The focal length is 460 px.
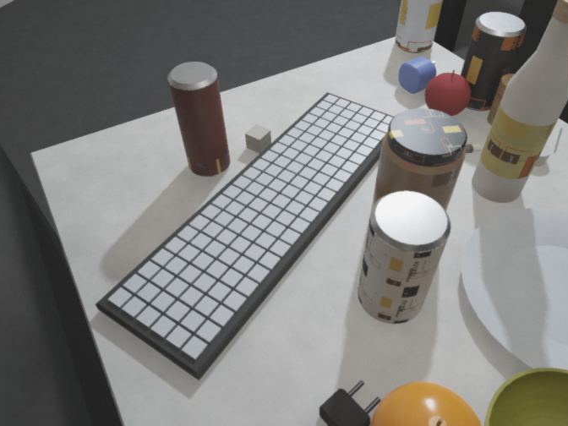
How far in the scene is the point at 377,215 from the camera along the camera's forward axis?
372mm

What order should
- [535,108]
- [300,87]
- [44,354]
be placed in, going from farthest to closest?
1. [300,87]
2. [535,108]
3. [44,354]

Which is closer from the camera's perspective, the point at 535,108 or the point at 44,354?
the point at 44,354

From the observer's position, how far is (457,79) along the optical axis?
2.040 ft

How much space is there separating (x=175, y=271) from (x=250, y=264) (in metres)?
0.076

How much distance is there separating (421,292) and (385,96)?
0.388 metres

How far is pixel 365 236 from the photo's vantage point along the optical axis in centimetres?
51.4

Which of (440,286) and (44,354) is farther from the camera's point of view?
(440,286)

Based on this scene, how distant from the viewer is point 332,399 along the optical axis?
376 millimetres

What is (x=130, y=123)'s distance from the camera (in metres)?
0.665

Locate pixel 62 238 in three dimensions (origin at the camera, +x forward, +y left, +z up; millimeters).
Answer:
(525, 245, -29)

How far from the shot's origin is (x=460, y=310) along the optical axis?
0.447 m

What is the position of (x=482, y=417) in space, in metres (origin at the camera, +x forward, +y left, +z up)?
(0.378, -0.167, -0.173)

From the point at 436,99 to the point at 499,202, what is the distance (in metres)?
0.175

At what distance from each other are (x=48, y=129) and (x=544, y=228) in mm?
1753

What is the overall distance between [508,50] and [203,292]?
49.6cm

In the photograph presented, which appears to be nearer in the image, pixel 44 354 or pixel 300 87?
pixel 44 354

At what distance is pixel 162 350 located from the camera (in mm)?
417

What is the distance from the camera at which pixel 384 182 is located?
1.508 feet

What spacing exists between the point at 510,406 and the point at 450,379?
5.1cm

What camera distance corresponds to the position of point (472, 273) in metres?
0.459

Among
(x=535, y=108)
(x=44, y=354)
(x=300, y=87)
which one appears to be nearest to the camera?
(x=44, y=354)

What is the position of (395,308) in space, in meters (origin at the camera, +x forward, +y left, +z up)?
(0.414, -0.102, -0.087)
